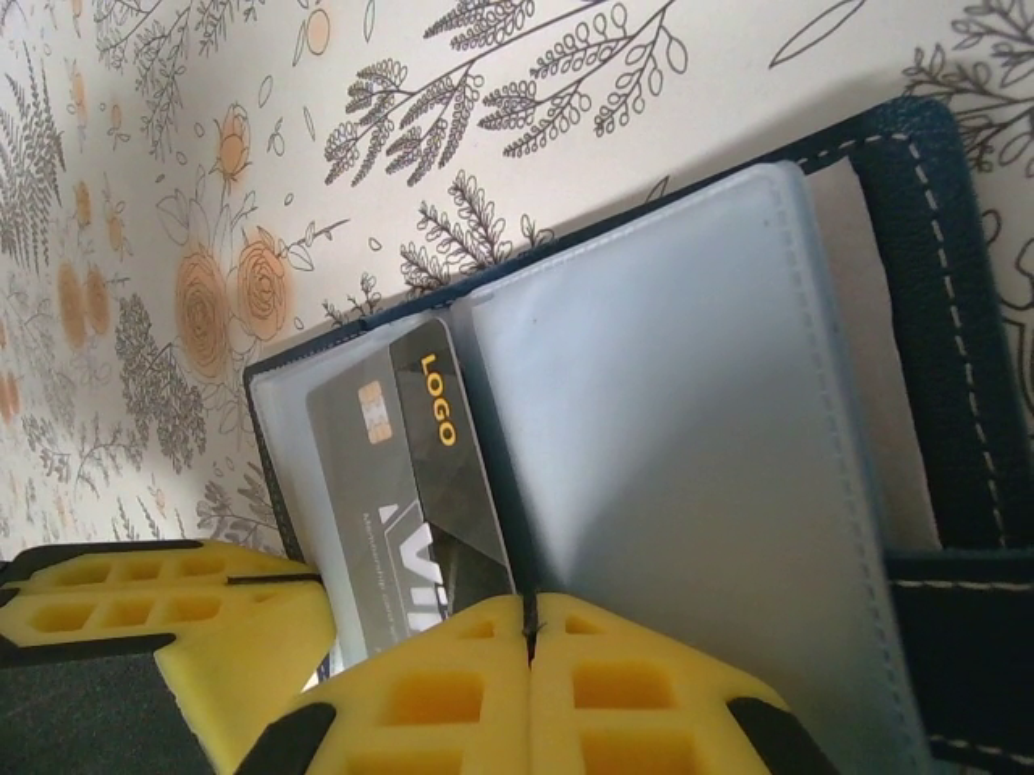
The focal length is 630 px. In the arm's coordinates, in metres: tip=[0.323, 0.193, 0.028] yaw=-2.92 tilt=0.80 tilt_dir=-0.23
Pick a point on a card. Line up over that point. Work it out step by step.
Card: at (404, 469)
Where the gripper would land: (576, 601)
Error right in the picture ≈ -0.035 m
Error up in the picture ≈ 0.017 m
Picture right, in the arm's axes = (cos(yaw), sin(yaw)) = (cos(-2.92), sin(-2.92)) = (-0.976, -0.220)
Picture up, in the arm's axes = (-sin(yaw), cos(yaw)) = (0.220, -0.976)
Move = error right × picture right + error up × picture up = -0.035 × (-0.976, -0.220) + 0.017 × (0.220, -0.976) = (0.038, -0.009) m
Goal = tip + move = (0.323, 0.193) + (0.038, -0.009) = (0.361, 0.184) m
Distance to move = √(0.038² + (-0.009)²) = 0.039 m
Lined up before the move (within 0.02 m)? 0.039 ≥ 0.02, so no
